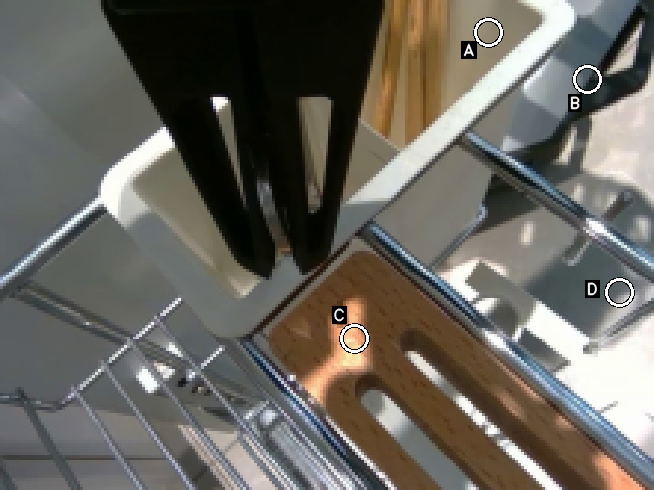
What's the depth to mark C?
14.7 centimetres from the camera.
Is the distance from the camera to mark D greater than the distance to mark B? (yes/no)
Yes.
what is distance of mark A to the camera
That's 19.1 centimetres.
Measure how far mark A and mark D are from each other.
I'd say 65.1 centimetres.
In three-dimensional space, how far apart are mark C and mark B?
I'd say 58.2 centimetres.
